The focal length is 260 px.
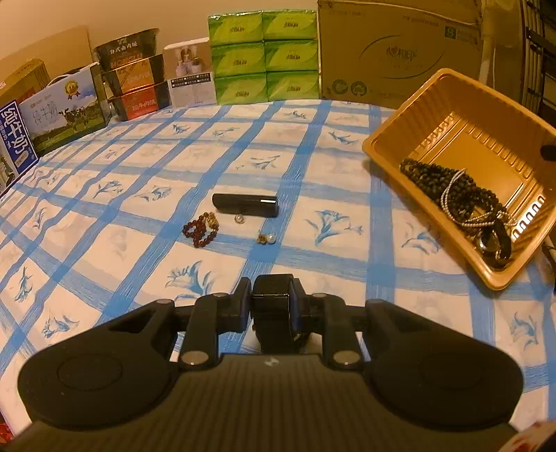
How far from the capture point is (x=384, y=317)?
78 mm

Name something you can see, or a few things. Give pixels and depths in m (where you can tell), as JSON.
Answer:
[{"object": "pearl earring", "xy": [266, 238], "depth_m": 0.265}, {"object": "black watch", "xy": [272, 309]}, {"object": "small pearl", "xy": [239, 218], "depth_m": 0.294}, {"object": "black bangle", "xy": [495, 243]}, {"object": "orange tray", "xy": [389, 138], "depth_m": 0.336}, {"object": "large cardboard box", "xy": [396, 52], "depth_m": 0.448}]

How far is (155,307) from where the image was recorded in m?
0.086

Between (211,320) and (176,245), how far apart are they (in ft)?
0.671

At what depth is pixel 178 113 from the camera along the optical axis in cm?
59.6

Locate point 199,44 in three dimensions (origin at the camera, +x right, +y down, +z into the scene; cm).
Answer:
(-17.9, -43.6, 52.0)

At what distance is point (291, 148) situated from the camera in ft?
1.347

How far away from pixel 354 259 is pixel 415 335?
0.183 m

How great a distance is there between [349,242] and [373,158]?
0.447 feet

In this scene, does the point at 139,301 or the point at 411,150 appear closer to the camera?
the point at 139,301

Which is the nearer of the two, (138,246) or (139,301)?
(139,301)

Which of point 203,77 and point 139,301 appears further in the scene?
point 203,77

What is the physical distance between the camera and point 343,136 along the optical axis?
17.17 inches

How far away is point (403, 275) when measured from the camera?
22.2cm

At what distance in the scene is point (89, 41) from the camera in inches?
43.23

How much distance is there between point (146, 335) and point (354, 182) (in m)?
0.320

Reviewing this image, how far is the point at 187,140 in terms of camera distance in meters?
0.463

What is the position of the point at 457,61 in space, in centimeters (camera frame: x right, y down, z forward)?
(43.0, -36.6, 39.7)
